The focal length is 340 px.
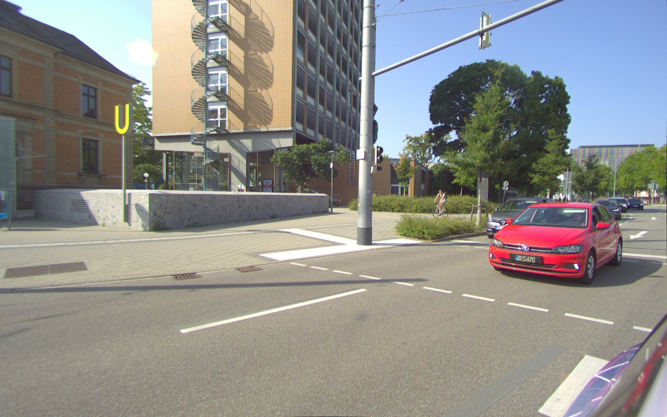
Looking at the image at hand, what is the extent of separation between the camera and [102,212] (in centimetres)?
1354

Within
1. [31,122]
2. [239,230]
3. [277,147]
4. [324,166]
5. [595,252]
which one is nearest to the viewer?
[595,252]

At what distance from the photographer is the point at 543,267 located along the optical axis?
641cm

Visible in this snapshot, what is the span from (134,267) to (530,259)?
796 cm

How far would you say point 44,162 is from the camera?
77.6ft

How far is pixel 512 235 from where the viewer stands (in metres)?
6.88

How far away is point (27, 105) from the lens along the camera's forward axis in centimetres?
2243

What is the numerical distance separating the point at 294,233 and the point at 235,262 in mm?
4855

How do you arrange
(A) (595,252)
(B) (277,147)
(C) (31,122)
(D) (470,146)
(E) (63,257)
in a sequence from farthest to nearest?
(B) (277,147) → (C) (31,122) → (D) (470,146) → (E) (63,257) → (A) (595,252)

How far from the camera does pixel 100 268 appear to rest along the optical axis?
7.17 meters

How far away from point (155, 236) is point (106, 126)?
22660mm

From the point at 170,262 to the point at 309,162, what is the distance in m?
27.2

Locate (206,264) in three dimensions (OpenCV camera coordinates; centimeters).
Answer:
(-280, 131, 786)

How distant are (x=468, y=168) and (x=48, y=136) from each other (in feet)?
89.4

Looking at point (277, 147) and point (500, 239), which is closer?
point (500, 239)

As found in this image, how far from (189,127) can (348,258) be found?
3521 centimetres

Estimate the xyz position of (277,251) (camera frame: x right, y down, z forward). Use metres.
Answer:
(-1.43, 1.24, 9.52)

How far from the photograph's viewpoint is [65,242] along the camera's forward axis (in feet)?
31.5

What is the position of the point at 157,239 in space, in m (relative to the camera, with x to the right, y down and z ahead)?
(-5.28, 1.02, 10.60)

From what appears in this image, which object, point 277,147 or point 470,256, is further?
point 277,147

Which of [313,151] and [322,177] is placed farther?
[322,177]

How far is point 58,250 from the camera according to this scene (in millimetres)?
8626

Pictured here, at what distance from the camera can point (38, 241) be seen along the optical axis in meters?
9.63
